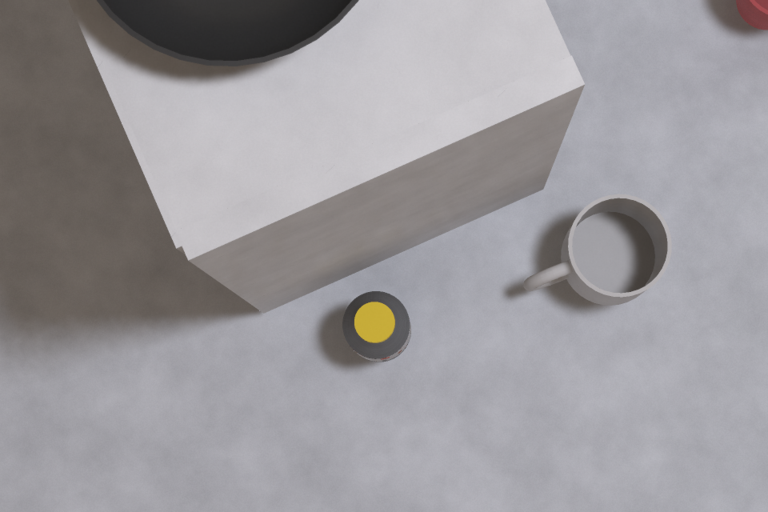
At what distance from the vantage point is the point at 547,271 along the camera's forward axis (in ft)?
5.198

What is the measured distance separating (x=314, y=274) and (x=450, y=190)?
0.180 metres

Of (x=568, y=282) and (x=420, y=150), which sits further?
(x=568, y=282)

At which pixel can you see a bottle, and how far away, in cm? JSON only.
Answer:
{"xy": [377, 326], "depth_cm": 155.5}

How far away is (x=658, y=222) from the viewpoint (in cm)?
158.6

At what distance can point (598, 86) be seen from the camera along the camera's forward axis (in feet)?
5.514

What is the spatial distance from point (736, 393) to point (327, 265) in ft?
1.176

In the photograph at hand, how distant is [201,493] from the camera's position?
166.2cm

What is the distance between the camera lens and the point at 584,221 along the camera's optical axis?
1668mm

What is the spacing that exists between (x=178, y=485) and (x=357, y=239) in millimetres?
323

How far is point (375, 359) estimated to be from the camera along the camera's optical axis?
1.610 metres

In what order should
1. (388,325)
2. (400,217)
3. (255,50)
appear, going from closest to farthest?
(255,50) → (400,217) → (388,325)

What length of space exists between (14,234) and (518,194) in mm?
404

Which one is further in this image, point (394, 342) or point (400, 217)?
point (394, 342)

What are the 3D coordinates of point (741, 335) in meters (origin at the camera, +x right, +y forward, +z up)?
(0.281, 1.660, -0.063)

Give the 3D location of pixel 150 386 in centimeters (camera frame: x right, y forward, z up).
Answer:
(-18.5, 167.0, -10.3)

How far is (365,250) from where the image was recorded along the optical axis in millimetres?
1541

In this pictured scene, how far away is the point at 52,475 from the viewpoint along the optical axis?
1.666 m
